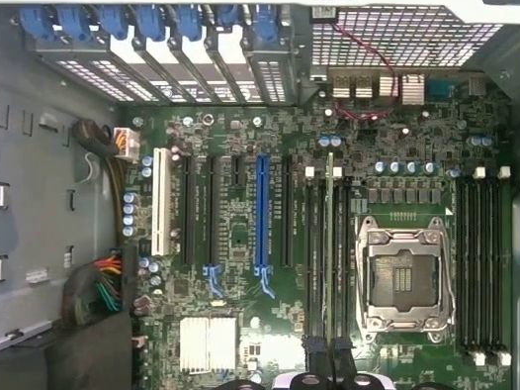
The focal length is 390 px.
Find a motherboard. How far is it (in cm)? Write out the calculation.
Location: (284, 225)
Endpoints: (139, 248), (510, 243)
Apparent span = √((510 - 139)² + (248 - 243)²) = 371 px
Actual span ≈ 30.7 cm
Depth = focal length · actual span / apparent span = 390 · 30.7 / 371 = 32.3 cm
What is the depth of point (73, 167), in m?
0.27
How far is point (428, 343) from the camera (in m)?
0.32
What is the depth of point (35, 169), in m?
0.23
